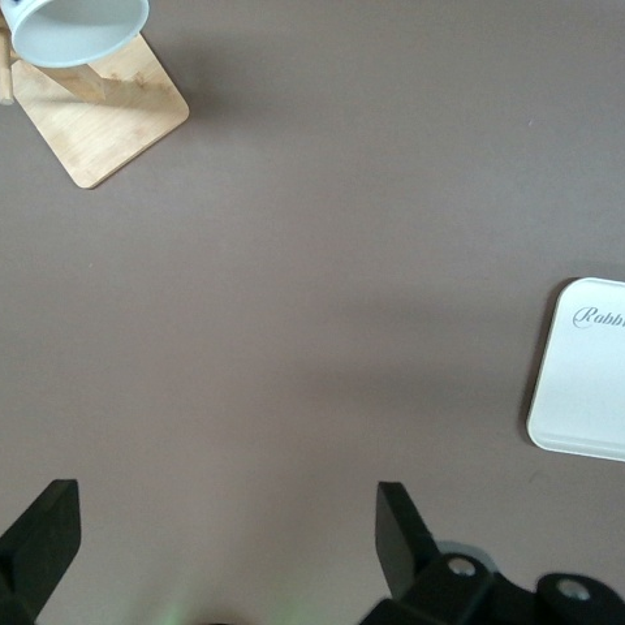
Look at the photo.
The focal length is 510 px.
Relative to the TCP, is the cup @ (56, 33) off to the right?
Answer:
No.
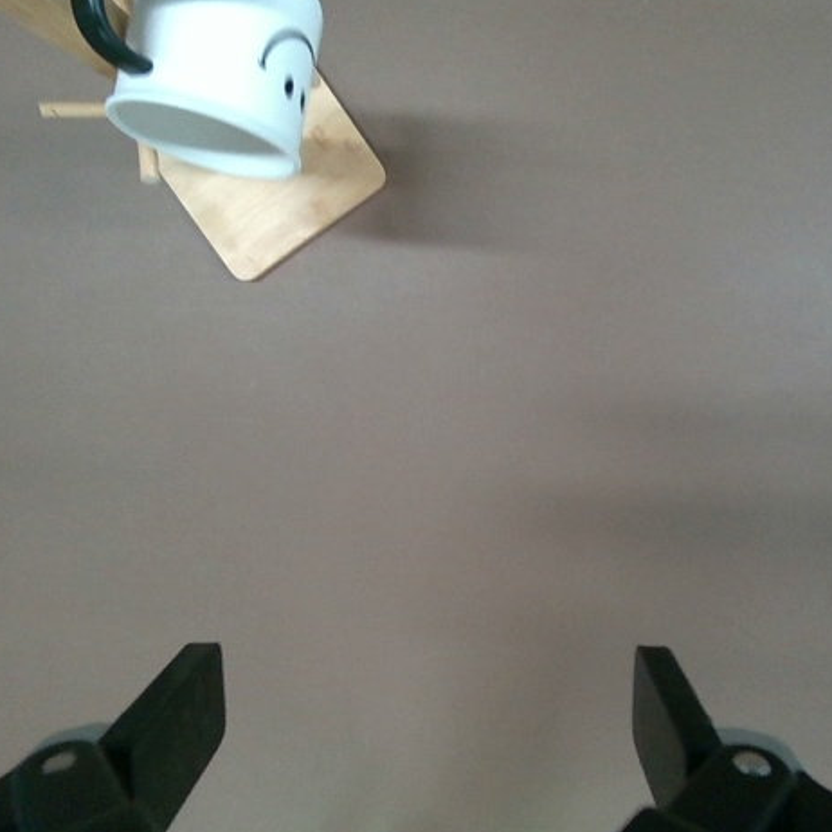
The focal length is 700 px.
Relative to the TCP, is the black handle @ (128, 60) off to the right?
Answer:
No.
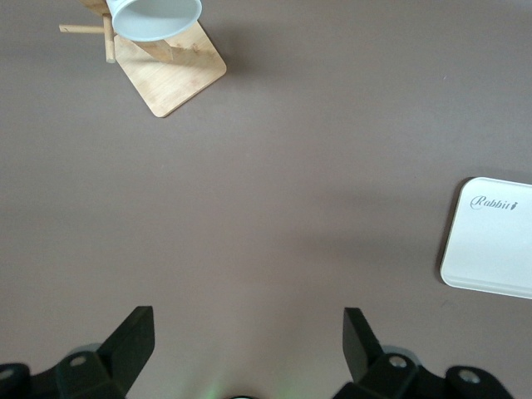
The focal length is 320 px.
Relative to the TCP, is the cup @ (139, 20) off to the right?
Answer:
No.
